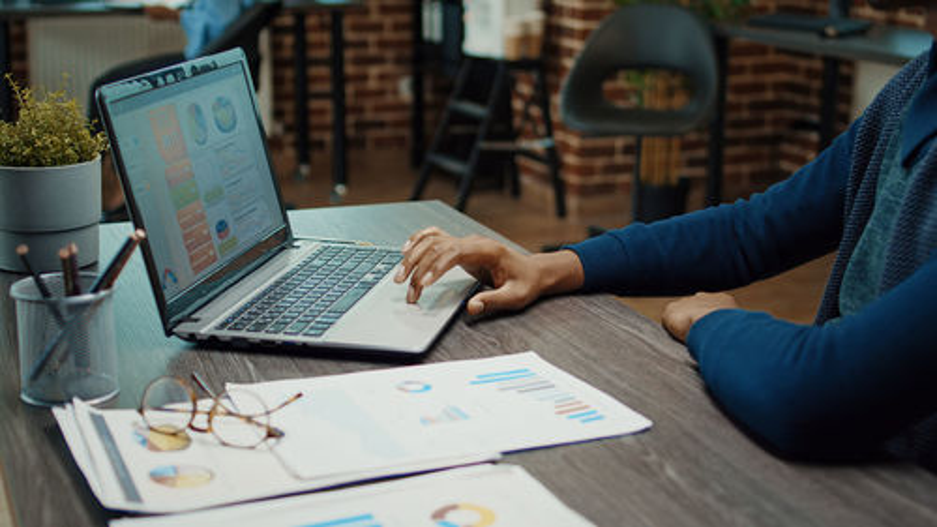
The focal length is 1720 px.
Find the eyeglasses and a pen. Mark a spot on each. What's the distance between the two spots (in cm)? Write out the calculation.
Eyeglasses: pixel (218, 415), depth ≈ 129.5 cm
Pen: pixel (89, 312), depth ≈ 131.3 cm
Difference in the image plane ≈ 12.7 cm
Depth difference = 131.3 - 129.5 = 1.8 cm
Straight-line distance = sqrt(difference in the image plane^2 + depth difference^2) = sqrt(12.7^2 + 1.8^2) = 12.8 cm
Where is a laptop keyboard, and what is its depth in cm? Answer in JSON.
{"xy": [313, 291], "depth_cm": 157.1}
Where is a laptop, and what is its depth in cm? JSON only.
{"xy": [250, 225], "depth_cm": 163.0}
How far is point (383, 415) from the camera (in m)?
1.31
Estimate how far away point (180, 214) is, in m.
1.48
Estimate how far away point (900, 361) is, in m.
1.26
